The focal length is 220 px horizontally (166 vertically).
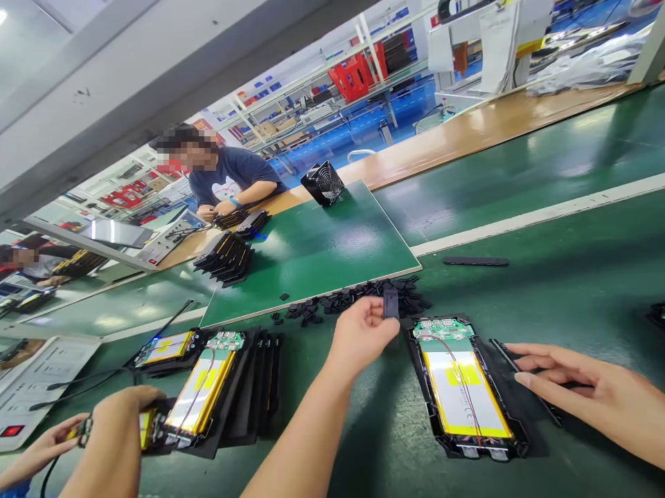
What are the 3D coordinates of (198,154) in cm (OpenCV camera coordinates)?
(-75.7, -71.5, 122.8)

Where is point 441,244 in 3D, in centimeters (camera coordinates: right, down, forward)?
(23.9, -1.4, 46.8)

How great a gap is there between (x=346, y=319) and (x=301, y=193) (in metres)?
1.26

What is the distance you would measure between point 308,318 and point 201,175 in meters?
1.31

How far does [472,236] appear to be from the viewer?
1.489 ft

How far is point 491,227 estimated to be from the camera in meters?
0.45

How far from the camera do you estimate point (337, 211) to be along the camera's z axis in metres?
0.84

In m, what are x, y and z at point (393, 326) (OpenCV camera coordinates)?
(0.078, 0.130, 0.277)

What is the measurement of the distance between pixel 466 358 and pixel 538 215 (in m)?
0.39

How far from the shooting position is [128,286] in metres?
1.35

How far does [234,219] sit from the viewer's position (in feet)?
3.71

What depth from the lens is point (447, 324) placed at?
0.32 meters

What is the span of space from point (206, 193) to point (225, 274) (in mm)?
958

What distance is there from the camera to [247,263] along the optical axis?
753 millimetres

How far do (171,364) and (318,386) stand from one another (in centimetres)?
44.8

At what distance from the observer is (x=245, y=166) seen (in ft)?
3.74

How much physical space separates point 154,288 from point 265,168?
1057 mm

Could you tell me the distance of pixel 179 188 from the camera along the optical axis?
12.032ft

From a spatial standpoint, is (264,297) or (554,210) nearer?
(554,210)
